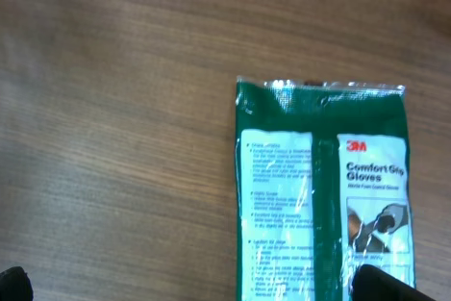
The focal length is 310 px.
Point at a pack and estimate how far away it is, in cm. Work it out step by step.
Pixel: (322, 153)
Edges: (238, 212), (409, 210)
Span in pixels = sqrt((409 - 238)^2 + (212 - 210)^2) = 171 px
Real span: about 12.8 cm
Distance = focal length * real span / span in pixels = 310 * 12.8 / 171 = 23.2 cm
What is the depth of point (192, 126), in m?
0.24
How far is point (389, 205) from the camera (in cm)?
22.8
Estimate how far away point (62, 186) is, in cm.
23.0
